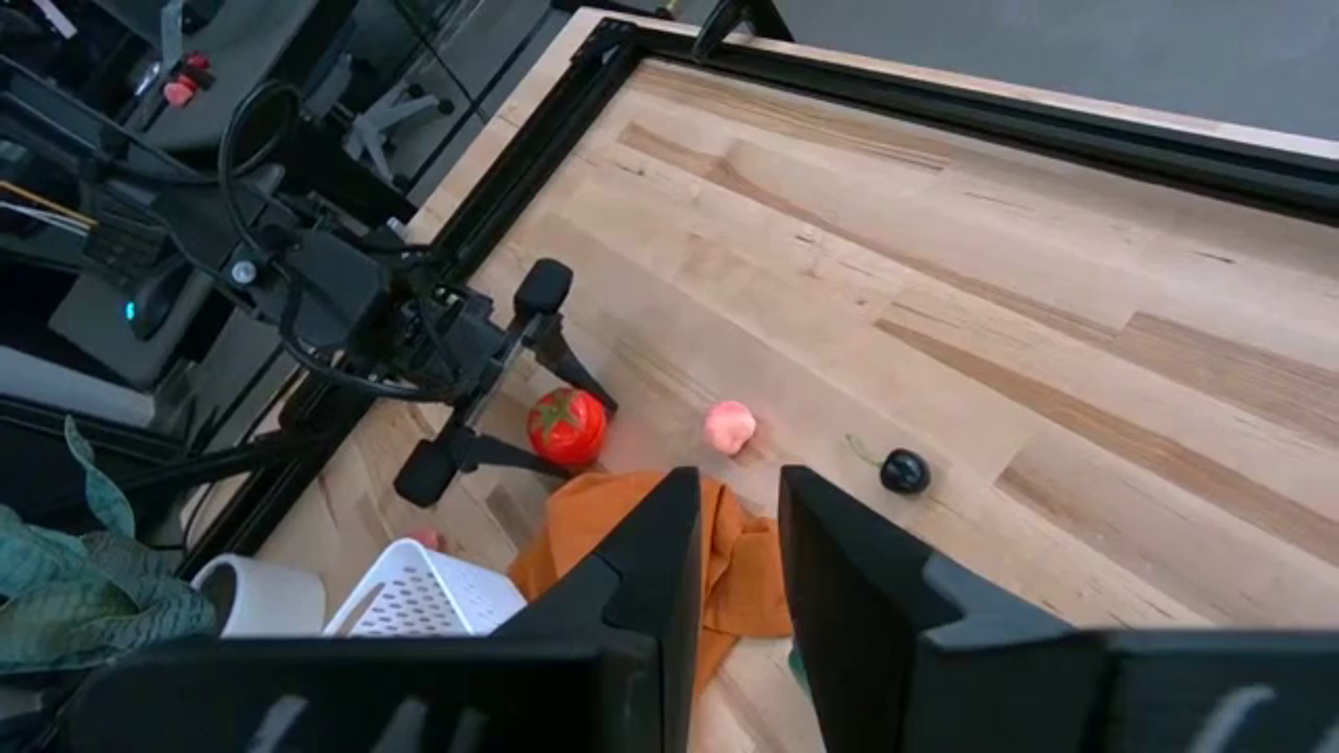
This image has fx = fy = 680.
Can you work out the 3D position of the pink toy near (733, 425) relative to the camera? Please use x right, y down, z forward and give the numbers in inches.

(1.2, 1.2, 16.4)

